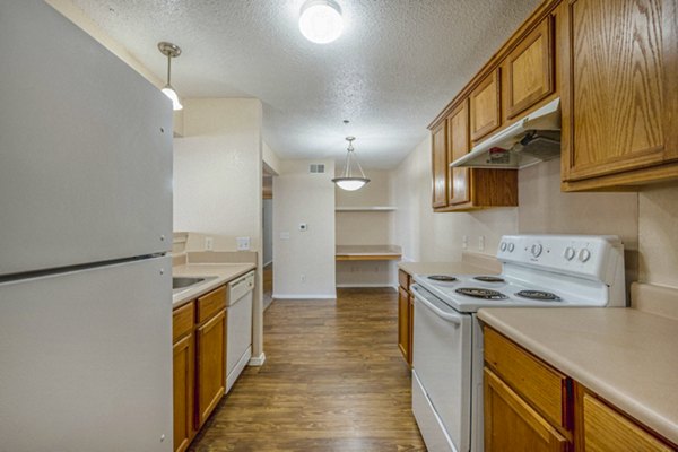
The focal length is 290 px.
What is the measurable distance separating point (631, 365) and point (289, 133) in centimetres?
351

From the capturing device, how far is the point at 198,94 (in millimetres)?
2547

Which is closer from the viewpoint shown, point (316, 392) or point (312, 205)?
point (316, 392)

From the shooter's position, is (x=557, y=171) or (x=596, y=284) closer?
(x=596, y=284)

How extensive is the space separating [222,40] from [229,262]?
1.72 meters

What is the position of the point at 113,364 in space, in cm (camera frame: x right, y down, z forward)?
(-59, 36, 76)

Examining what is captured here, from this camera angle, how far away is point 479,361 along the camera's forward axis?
1.17m

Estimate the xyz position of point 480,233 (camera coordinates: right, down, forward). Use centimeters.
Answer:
(122, 6, 249)

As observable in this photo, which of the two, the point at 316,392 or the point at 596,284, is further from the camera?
the point at 316,392

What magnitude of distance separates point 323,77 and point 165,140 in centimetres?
154

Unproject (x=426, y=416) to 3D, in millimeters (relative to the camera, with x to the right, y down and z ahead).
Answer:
(477, 1038, 1581)

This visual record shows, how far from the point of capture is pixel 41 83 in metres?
0.57

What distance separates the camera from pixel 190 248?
2.63 metres

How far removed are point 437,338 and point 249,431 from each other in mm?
1311

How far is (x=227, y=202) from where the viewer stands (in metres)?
2.65

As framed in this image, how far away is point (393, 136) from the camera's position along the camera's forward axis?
3.73 metres

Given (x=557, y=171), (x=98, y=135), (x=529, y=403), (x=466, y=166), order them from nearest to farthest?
(x=98, y=135), (x=529, y=403), (x=557, y=171), (x=466, y=166)

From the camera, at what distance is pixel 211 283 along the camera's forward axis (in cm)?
177

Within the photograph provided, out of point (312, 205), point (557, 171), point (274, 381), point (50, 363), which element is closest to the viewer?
point (50, 363)

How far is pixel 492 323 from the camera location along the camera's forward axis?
1.07 metres

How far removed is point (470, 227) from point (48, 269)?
2.76 metres

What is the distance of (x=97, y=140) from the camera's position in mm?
713

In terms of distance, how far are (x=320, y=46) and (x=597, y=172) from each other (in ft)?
5.33
